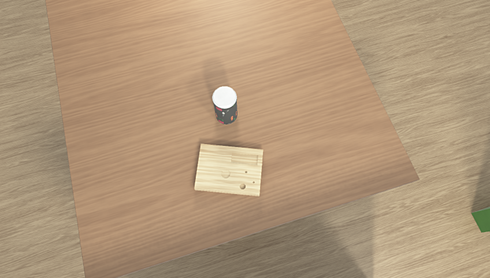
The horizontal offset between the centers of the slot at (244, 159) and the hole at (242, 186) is 79 mm.
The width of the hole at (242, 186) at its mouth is 17 mm.
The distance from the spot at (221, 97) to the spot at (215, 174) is 215 mm.
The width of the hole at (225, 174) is 25 mm.
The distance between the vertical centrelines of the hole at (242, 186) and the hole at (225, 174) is 59 mm.
